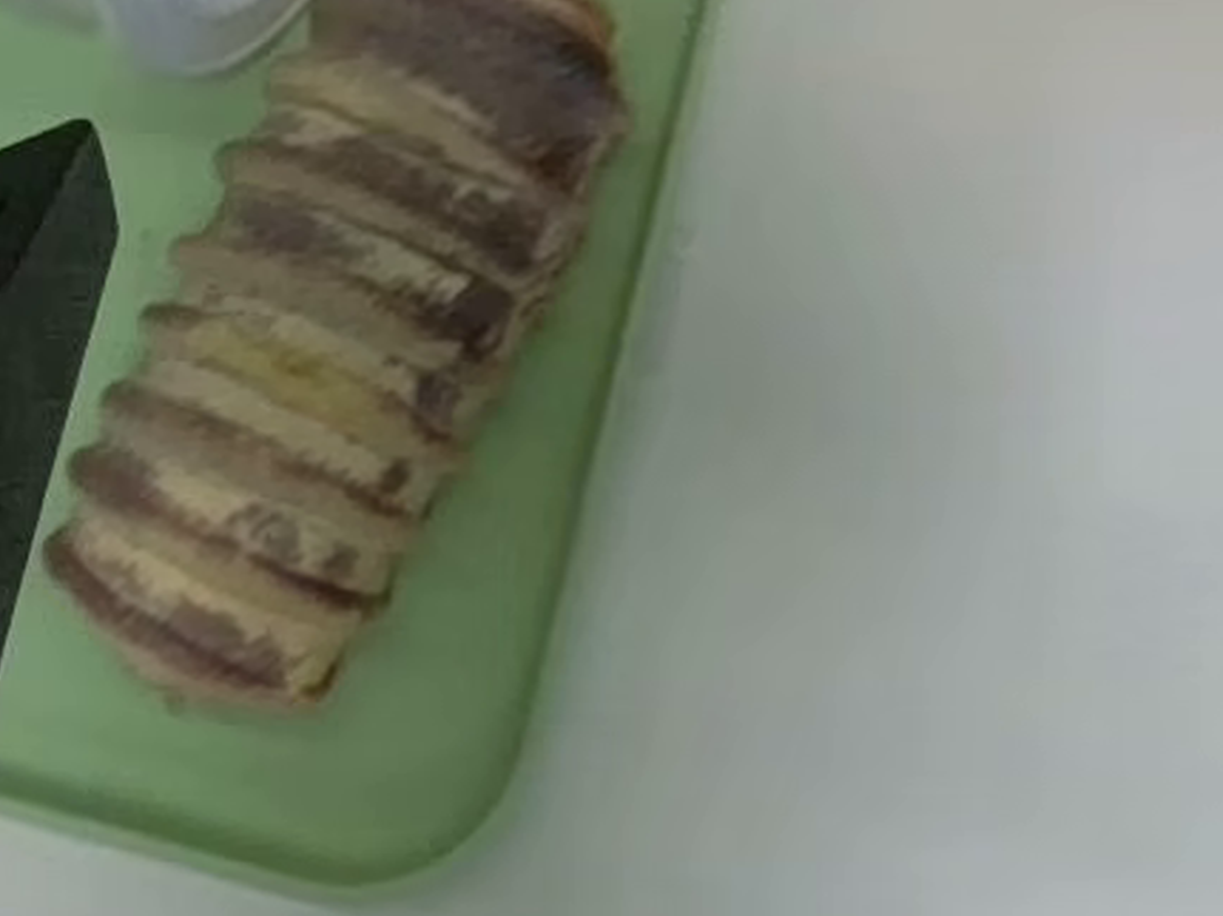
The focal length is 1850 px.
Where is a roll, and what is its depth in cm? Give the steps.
Pixel: (351, 320)
Endpoints: (183, 233), (494, 406)
Span in the image = sqrt((494 - 183)^2 + (406 - 233)^2) = 356 px
Real span: about 6.6 cm
Depth = focal length * real span / span in the image = 1850 * 6.6 / 356 = 34.3 cm
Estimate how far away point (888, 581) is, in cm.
34.9
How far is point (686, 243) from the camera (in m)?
0.37
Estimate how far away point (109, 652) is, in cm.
36.1
